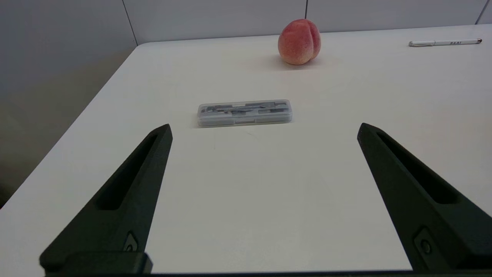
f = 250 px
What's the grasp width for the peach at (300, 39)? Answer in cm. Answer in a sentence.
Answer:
The width across the peach at (300, 39) works out to 7.3 centimetres.
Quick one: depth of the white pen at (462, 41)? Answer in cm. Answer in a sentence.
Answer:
The depth of the white pen at (462, 41) is 50.0 centimetres.
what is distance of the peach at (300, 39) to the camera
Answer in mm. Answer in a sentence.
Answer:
The peach at (300, 39) lies at roughly 417 millimetres from the camera.
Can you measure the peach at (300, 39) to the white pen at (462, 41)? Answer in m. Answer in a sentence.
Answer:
The vector from the peach at (300, 39) to the white pen at (462, 41) has a length of 0.358 metres.
